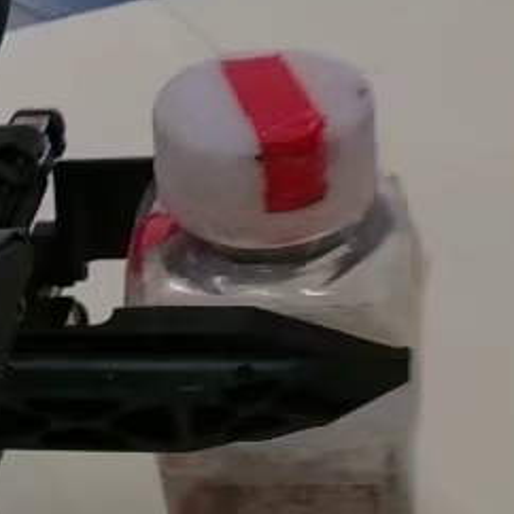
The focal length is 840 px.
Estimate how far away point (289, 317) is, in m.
0.130
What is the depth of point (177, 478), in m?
0.155
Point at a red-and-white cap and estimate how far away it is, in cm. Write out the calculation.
Location: (260, 147)
Endpoints: (156, 156), (375, 143)
Span in the image = √((375 − 156)² + (156 − 143)²) = 219 px
Actual span ≈ 3.4 cm
Distance = focal length × actual span / span in the image = 840 × 3.4 / 219 = 13.0 cm
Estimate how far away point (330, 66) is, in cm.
13.8
